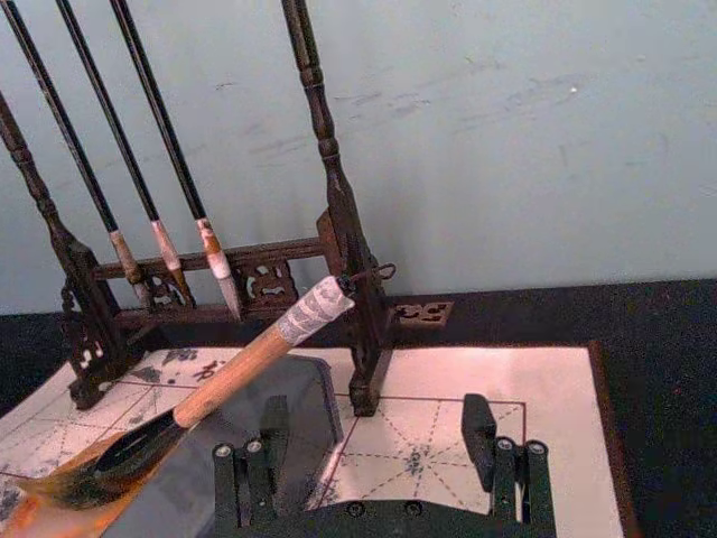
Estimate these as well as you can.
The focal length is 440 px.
Q1. If you stretched a string from the brush at x=241, y=376 straight to the surface at x=59, y=240, how long would it be?
a: 15 centimeters
b: 26 centimeters
c: 9 centimeters
A1. b

Q2. Which one is closer up, the surface at x=646, y=126 or the brush at x=241, y=376?
a: the surface at x=646, y=126
b: the brush at x=241, y=376
A2. b

Q3. how far apart the surface at x=649, y=256 and the surface at x=383, y=43
a: 41 centimeters
b: 26 centimeters
c: 17 centimeters
A3. b

Q4. Between the surface at x=360, y=463 and the surface at x=59, y=240, which is nearer the lens?
a: the surface at x=360, y=463
b: the surface at x=59, y=240
A4. a

Q5. Tell me how far into the scene the surface at x=490, y=105 sits, measured from the camera.
a: 33 centimeters
b: 66 centimeters
c: 135 centimeters
d: 16 centimeters
A5. a

Q6. Range to the surface at x=383, y=43?
a: 33 centimeters
b: 54 centimeters
A6. a

Q7. Give me the direct distance from the surface at x=638, y=297 to the surface at x=360, y=463.
a: 16 centimeters
b: 24 centimeters
c: 11 centimeters
A7. b

